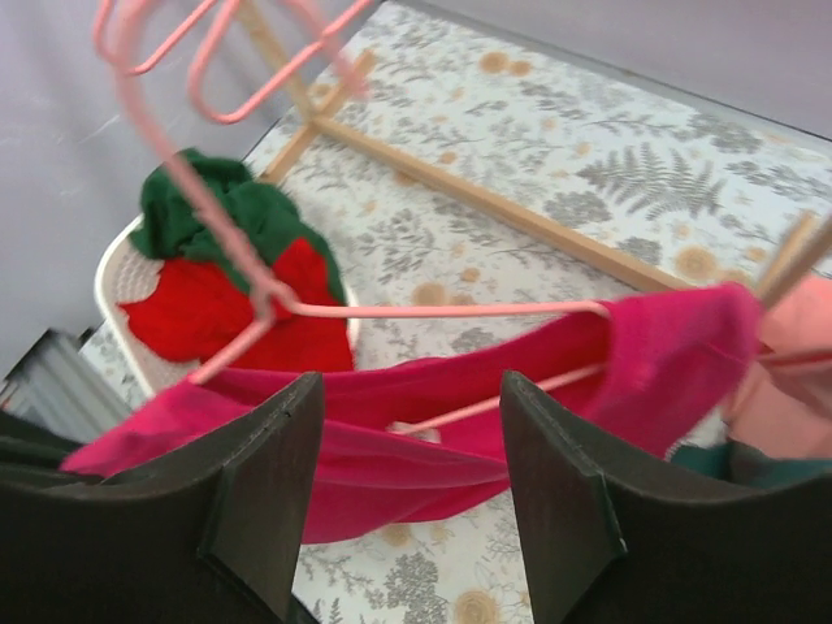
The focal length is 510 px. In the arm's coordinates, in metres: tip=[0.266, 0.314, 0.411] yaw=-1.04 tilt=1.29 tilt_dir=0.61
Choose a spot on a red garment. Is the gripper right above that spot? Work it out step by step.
Red garment: at (677, 350)
Going straight down, the gripper lands at: (522, 491)
Offset right in the image ≈ 0.098 m
Offset up in the image ≈ 0.040 m
Image right, in the arm's axes = (cos(yaw), sin(yaw)) = (cos(-1.04), sin(-1.04)) = (0.506, -0.862)
Image up, in the arm's axes = (-sin(yaw), cos(yaw)) = (0.862, 0.506)
Move = offset right × image right + offset up × image up = 0.098 × (0.506, -0.862) + 0.040 × (0.862, 0.506) = (0.084, -0.064) m
Target = tip + move = (0.266, 0.314) + (0.084, -0.064) = (0.350, 0.250) m
Distance to move = √(0.084² + (-0.064)²) = 0.106 m
Lined up (within 0.02 m)? 0.106 ≥ 0.02, so no
